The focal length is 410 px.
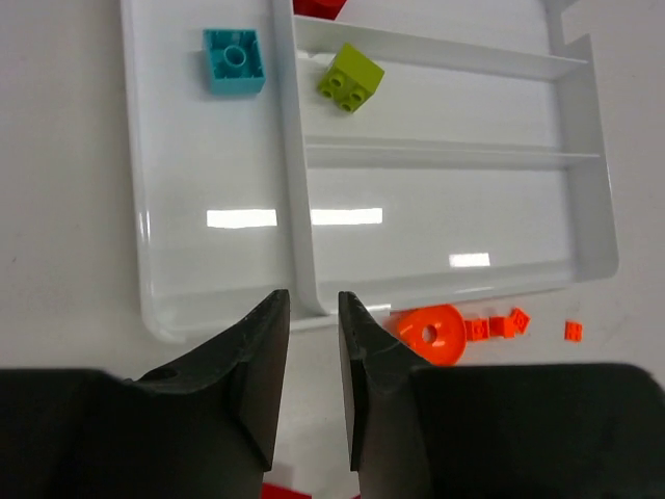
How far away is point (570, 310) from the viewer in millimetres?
355

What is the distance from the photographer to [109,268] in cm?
22.8

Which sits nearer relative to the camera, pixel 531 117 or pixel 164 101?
pixel 164 101

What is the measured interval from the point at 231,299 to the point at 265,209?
61mm

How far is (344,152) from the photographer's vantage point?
25.7 centimetres

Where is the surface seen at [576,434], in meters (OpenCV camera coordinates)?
(0.018, 0.013, 0.030)

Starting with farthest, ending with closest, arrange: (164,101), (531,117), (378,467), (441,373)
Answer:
(531,117) → (164,101) → (378,467) → (441,373)

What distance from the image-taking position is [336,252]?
0.275 meters

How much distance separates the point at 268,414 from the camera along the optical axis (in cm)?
10.7

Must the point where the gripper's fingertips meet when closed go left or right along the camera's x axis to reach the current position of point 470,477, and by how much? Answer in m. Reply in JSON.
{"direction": "right", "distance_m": 0.016}

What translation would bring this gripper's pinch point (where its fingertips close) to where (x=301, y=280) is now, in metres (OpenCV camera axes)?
(-0.015, -0.001, 0.105)

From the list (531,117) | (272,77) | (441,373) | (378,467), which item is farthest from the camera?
(531,117)

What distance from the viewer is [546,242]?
0.346 meters

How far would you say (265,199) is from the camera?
0.261 meters

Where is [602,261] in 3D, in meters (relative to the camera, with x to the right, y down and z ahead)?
(0.225, 0.005, 0.339)

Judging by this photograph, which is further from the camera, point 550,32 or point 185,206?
point 550,32

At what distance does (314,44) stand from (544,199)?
0.230 meters

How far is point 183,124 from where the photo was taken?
0.246 m

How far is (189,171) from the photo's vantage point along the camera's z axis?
0.246 m

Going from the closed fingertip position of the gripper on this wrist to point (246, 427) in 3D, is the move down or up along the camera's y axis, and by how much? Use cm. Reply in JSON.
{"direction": "down", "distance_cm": 1.7}

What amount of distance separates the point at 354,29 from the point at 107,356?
0.813 feet

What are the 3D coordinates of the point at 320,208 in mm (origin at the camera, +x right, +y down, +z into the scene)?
(-9, -31, 273)

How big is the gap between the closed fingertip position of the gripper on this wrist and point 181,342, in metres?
0.121

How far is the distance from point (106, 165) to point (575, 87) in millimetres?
370

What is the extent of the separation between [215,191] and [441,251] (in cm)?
16.7

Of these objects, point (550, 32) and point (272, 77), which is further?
point (550, 32)

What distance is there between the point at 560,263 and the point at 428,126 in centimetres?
16.9
